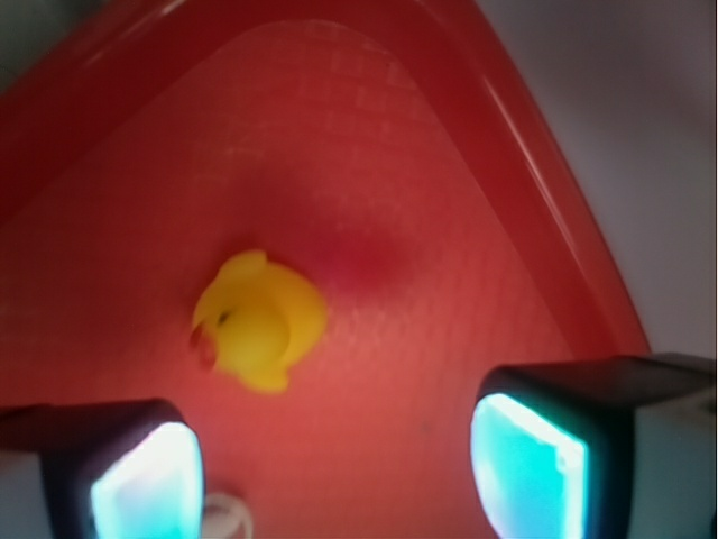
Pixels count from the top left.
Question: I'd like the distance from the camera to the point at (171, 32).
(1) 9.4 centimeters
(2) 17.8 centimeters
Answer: (1)

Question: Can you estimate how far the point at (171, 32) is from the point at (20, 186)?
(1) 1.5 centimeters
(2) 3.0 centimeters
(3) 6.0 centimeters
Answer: (3)

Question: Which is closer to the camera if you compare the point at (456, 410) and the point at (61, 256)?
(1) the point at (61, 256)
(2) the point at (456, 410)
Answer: (1)

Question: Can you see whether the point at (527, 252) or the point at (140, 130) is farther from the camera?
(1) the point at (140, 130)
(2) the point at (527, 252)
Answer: (2)

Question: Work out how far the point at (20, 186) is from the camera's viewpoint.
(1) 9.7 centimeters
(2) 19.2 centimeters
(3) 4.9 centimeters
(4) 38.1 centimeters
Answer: (1)

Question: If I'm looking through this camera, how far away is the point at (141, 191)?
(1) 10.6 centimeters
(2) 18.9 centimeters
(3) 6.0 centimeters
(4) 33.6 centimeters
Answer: (1)

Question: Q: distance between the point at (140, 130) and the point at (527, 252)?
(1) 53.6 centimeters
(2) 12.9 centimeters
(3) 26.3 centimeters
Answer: (2)

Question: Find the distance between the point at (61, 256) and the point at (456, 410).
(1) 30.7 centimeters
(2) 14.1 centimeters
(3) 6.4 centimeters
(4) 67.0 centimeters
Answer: (2)

